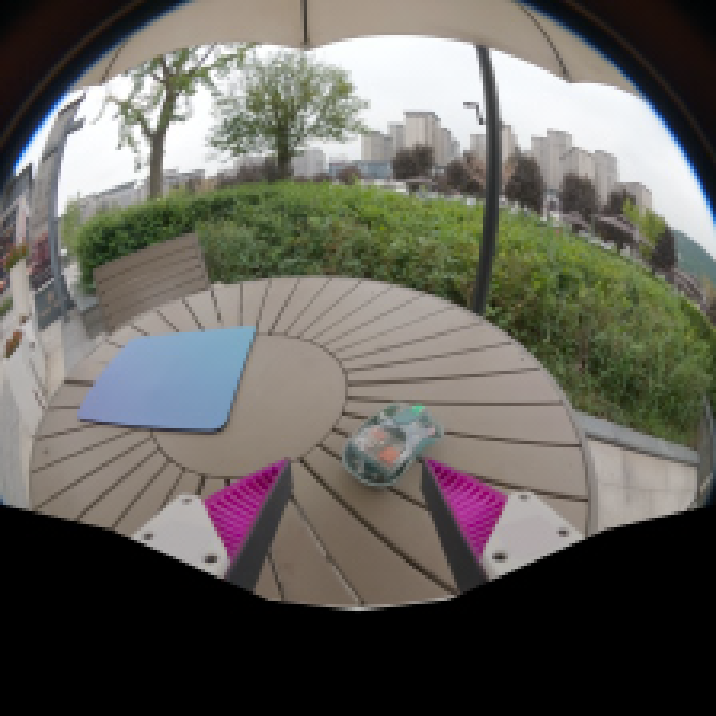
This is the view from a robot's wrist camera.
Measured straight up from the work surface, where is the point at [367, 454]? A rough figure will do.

Relative to the work surface, the height of the point at [367, 454] is 2 centimeters.

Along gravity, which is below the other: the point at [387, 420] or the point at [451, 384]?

The one that's lower is the point at [451, 384].

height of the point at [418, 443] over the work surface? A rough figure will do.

The point at [418, 443] is 2 centimeters above the work surface.

